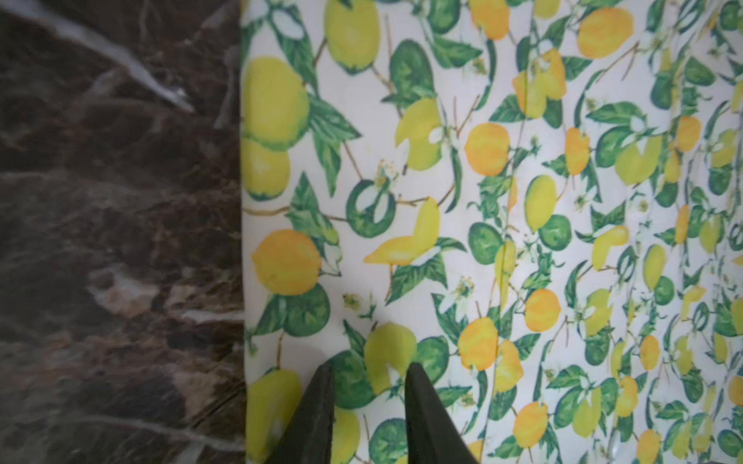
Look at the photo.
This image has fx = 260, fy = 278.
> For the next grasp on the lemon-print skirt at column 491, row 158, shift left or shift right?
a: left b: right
b: right
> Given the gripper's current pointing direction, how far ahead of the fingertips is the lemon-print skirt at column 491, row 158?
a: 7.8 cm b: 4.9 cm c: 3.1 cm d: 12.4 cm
b: 4.9 cm
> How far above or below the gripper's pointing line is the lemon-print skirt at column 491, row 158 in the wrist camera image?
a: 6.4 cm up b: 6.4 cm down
a: 6.4 cm up
